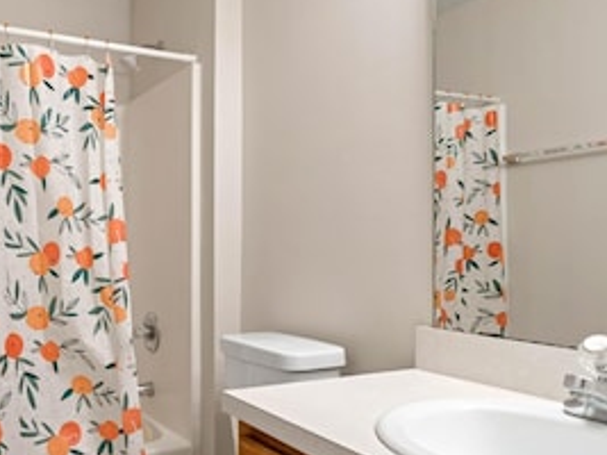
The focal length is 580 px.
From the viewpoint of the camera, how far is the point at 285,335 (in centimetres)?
192

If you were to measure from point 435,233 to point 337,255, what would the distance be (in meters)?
0.35

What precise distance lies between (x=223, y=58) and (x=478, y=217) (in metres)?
1.17

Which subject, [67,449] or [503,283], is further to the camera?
[67,449]

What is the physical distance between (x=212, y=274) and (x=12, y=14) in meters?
1.57

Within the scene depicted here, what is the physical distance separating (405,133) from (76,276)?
1116mm

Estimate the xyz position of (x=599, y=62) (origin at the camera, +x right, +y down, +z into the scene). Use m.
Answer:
(0.52, -0.30, 1.25)

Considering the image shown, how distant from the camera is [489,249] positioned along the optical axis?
1416mm

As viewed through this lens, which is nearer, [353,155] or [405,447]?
[405,447]

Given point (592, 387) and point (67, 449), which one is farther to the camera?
point (67, 449)

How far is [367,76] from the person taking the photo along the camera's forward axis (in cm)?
170

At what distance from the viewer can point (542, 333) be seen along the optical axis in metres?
1.29

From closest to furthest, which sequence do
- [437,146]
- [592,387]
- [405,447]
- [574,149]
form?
[405,447] → [592,387] → [574,149] → [437,146]

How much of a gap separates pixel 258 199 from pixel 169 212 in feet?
1.66

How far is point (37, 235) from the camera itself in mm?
1775

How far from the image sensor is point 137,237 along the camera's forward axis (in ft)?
8.88

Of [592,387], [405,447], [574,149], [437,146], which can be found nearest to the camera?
[405,447]

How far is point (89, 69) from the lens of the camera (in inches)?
75.3

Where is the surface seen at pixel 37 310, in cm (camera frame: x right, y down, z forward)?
(-88, 27, 176)

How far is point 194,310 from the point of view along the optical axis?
217cm

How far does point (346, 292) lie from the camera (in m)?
1.74

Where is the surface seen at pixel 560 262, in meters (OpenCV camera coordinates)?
(0.48, 0.07, 1.30)

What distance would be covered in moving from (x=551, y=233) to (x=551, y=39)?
387 millimetres
